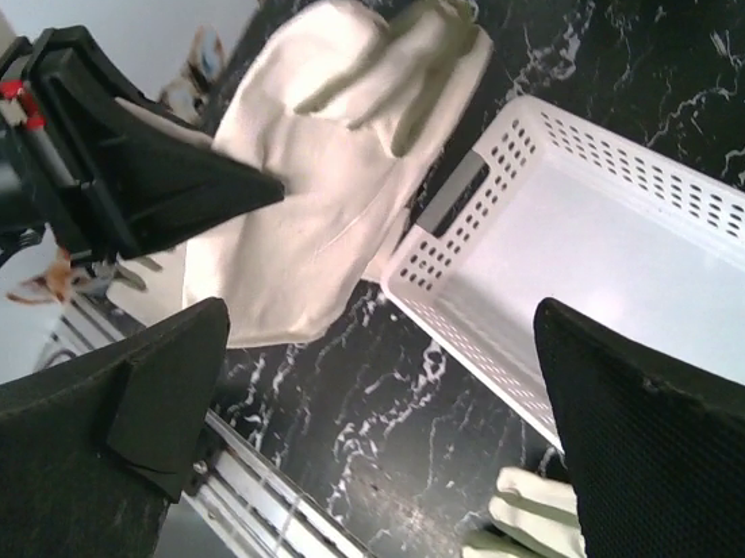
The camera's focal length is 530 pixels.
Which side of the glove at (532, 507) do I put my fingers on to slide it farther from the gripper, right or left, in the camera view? Left
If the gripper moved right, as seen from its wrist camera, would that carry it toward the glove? Yes
